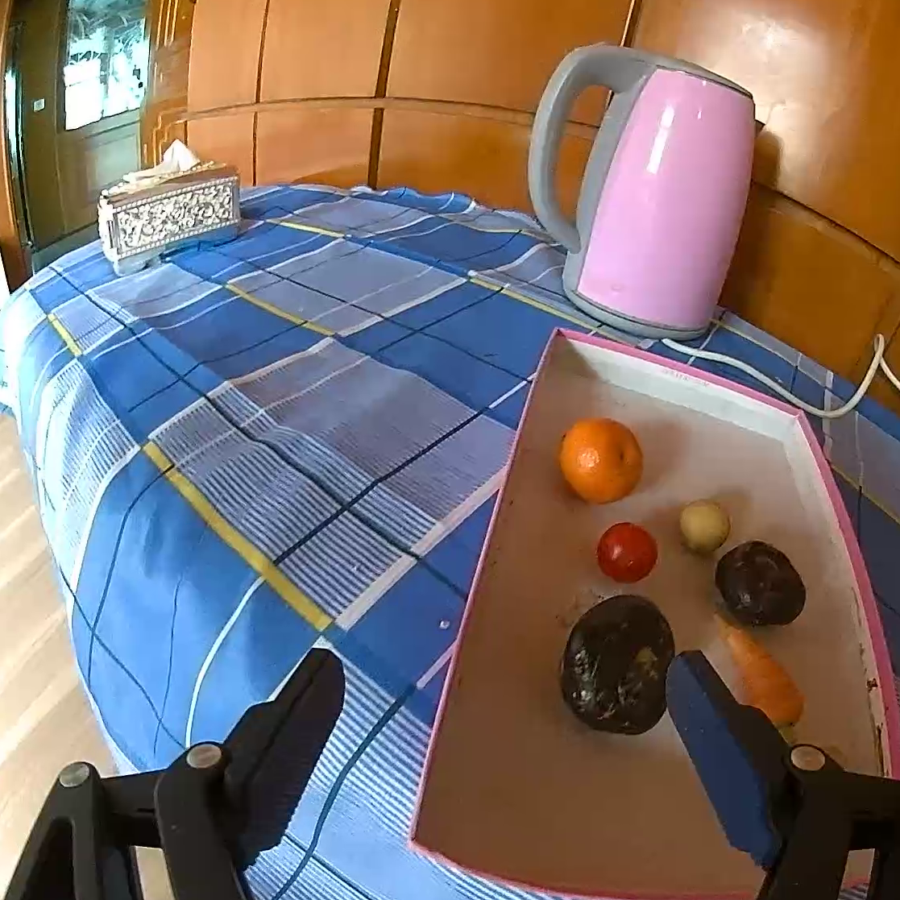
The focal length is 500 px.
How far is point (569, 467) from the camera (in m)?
0.226
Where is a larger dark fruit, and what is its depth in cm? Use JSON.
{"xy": [616, 665], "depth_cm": 15.1}
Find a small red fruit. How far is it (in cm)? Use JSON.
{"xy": [628, 553], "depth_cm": 19.8}
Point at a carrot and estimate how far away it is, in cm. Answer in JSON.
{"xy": [761, 670], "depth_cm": 17.5}
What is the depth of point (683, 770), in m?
0.157
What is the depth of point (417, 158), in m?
0.591
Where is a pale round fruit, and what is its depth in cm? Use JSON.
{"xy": [704, 525], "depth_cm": 21.9}
